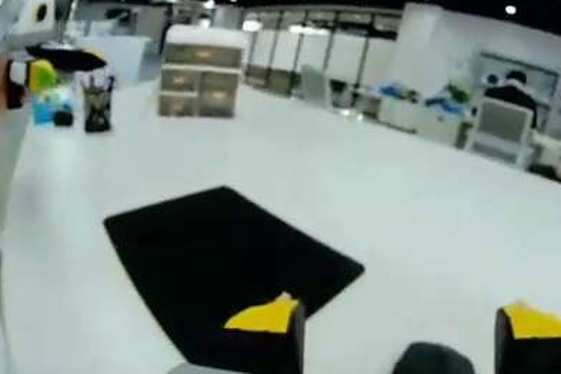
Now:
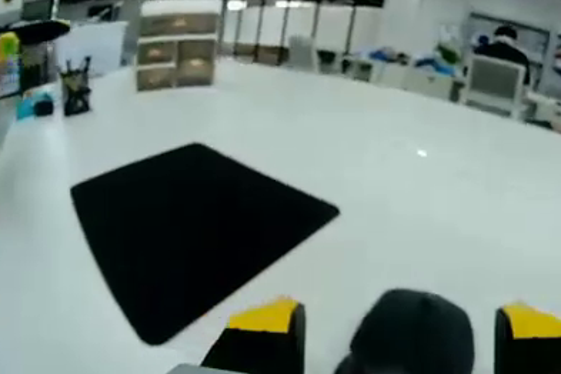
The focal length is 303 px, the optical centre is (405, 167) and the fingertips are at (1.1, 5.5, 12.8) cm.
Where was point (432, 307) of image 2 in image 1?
[446, 356]
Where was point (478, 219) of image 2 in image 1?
[485, 278]
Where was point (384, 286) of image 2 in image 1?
[408, 340]
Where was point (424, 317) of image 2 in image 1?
[440, 364]
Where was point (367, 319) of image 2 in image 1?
[397, 364]
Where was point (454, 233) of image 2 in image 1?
[463, 292]
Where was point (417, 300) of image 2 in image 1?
[434, 350]
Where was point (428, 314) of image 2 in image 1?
[444, 362]
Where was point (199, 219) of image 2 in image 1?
[236, 267]
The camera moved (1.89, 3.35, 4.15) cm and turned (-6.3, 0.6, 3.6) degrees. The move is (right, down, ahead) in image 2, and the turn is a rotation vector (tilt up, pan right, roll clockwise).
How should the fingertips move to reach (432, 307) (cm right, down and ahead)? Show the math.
Same point in image 1: (446, 356)
Lens distortion: too large to triangulate
Estimated depth ≈ 14.9 cm
Right of the camera ≈ 1.5 cm
Down from the camera ≈ 7.5 cm
Offset = (right, down, depth) − fingertips = (1.5, 7.5, 14.9) − (1.1, 5.5, 12.8) = (0.4, 2.0, 2.1) cm
Between the fingers? no
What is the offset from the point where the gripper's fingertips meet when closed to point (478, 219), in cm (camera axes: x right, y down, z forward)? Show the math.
Same point in image 1: (485, 278)
Lens distortion: too large to triangulate
Estimated depth ≈ 30.3 cm
Right of the camera ≈ 7.6 cm
Down from the camera ≈ 5.3 cm
Offset = (right, down, depth) − fingertips = (7.6, 5.3, 30.3) − (1.1, 5.5, 12.8) = (6.5, -0.2, 17.5) cm
Between the fingers? no
